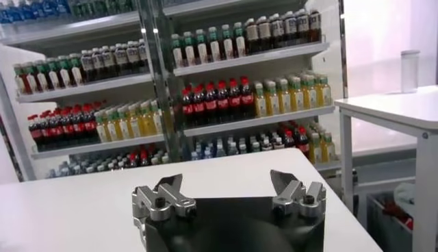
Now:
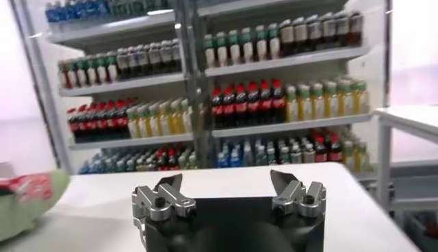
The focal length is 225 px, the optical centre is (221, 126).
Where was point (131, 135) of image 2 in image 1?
[100, 140]
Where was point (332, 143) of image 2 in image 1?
[300, 135]
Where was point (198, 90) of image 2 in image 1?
[167, 90]
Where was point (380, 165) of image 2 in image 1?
[343, 152]
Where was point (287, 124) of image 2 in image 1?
[256, 119]
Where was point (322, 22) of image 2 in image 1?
[284, 20]
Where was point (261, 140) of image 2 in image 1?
[233, 136]
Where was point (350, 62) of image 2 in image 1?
[312, 58]
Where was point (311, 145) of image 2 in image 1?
[280, 139]
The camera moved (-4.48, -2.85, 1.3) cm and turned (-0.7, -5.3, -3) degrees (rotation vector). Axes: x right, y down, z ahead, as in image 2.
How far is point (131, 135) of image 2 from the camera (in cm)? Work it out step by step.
In image 1: (100, 140)
Lens distortion: small
Corrected for the turn = (100, 140) rotated by (0.7, 5.3, 3) degrees = (125, 131)
Shift in x = 125 - 131 = -6 px, too small to triangulate
Estimated depth ≈ 143.6 cm
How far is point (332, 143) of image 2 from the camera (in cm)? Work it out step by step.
In image 1: (300, 135)
Lens distortion: small
Corrected for the turn = (300, 135) rotated by (0.7, 5.3, 3) degrees = (324, 137)
Shift in x = 324 - 332 = -8 px, too small to triangulate
Estimated depth ≈ 126.4 cm
